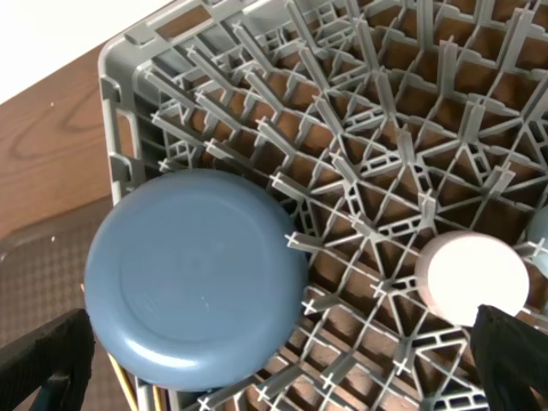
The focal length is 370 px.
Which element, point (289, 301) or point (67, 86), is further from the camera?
point (67, 86)

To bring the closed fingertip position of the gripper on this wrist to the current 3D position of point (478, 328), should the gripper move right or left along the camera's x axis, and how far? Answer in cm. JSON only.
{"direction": "right", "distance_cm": 4.8}

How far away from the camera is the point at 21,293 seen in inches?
20.73

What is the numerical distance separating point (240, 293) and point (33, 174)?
1.461ft

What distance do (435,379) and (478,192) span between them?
0.546 feet

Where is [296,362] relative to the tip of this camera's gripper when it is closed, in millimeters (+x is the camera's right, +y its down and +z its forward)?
(19, 116, 259)

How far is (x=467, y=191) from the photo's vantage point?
327 mm

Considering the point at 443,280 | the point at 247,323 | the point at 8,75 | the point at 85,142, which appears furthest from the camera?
the point at 8,75

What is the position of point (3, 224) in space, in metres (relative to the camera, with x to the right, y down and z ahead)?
(-0.409, 0.029, 0.571)

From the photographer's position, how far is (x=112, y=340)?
0.292 m

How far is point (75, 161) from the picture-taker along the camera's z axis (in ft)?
1.750

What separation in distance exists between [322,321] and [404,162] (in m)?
0.166

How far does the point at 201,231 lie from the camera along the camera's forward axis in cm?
30.6

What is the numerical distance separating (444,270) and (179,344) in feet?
0.654

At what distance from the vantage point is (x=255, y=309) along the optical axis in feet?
0.964

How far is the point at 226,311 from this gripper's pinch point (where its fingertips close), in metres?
0.207

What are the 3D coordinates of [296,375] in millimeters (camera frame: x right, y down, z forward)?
(21, 154, 335)

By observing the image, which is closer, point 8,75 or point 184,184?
point 184,184

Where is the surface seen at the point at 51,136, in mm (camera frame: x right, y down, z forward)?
(-334, -104, 564)

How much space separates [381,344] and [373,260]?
75 millimetres

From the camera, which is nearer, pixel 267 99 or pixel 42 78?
pixel 267 99

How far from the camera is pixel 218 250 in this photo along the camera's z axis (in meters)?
0.303

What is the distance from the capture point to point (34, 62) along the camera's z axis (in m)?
0.565

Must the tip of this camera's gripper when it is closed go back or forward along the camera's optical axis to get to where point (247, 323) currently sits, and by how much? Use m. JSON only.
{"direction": "forward", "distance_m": 0.197}

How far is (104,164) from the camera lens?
512mm

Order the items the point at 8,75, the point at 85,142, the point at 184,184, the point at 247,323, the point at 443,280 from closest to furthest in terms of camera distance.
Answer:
the point at 443,280
the point at 247,323
the point at 184,184
the point at 85,142
the point at 8,75

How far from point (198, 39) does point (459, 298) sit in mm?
377
